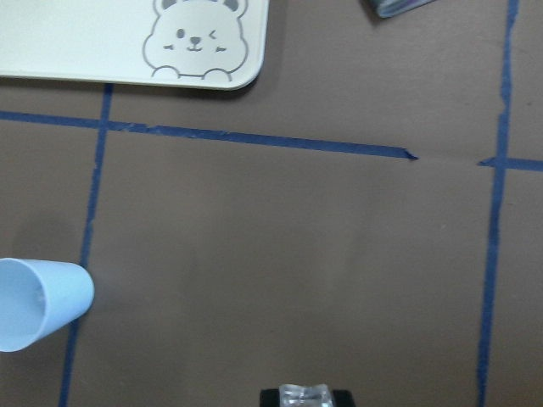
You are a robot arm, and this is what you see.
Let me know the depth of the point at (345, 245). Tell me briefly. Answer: It's 37.4 centimetres away.
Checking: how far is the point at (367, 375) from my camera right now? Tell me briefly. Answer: I'd estimate 36.3 centimetres.
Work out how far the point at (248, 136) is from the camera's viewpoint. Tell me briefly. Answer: Close to 39.3 centimetres.
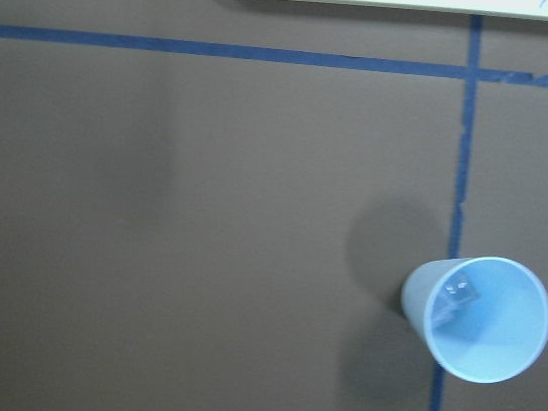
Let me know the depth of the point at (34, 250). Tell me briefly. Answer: It's 34.9 centimetres away.
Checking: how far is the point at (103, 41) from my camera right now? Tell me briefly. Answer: I'd estimate 35.5 centimetres.
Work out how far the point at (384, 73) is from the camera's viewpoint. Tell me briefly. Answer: Close to 36.4 centimetres.
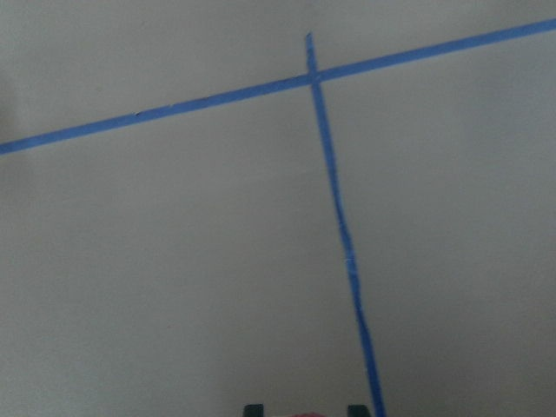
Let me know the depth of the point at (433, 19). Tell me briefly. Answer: It's 36.4 centimetres away.
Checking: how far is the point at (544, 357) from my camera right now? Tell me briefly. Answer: I'd estimate 37.3 centimetres.
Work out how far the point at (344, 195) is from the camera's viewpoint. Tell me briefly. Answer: Close to 36.9 centimetres.
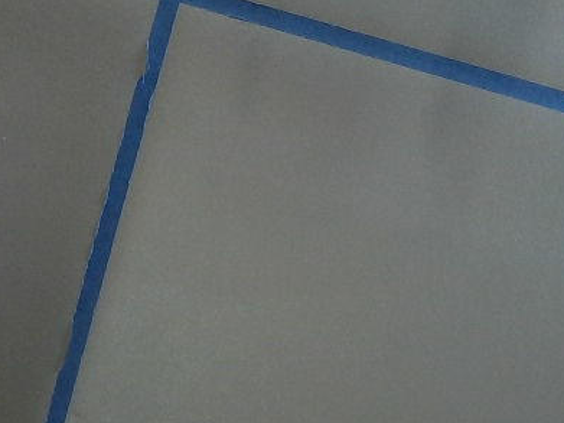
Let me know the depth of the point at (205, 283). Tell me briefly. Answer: It's 34.8 centimetres away.
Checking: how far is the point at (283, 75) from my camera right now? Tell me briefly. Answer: I'd estimate 33.5 centimetres.
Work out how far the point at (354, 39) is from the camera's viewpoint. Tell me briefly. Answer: Close to 33.4 centimetres.
